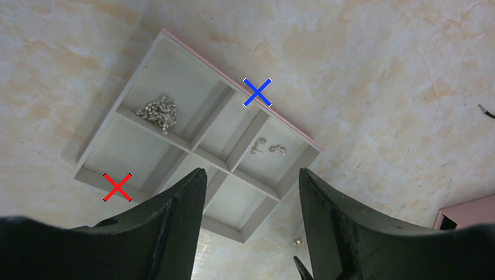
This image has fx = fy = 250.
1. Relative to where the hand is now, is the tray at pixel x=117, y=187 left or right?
For the tray at pixel x=117, y=187, it's left.
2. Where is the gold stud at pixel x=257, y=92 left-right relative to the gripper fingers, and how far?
Approximately 0.006 m to the right.
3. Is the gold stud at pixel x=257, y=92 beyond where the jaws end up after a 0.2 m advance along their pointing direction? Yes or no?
No
